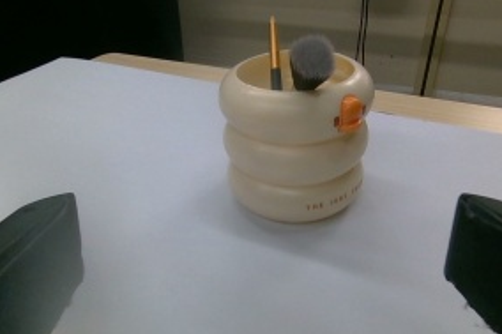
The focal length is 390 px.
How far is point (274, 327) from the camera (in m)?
0.211
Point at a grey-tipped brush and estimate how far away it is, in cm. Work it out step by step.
Pixel: (311, 60)
Edge pixels: (290, 63), (334, 63)
Size in pixels = 334 − 290 = 44 px
Actual size ≈ 2.3 cm
Distance = focal length × actual size ÷ size in pixels = 390 × 2.3 ÷ 44 = 20.4 cm
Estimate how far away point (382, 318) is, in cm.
20.9
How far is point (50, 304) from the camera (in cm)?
7.6
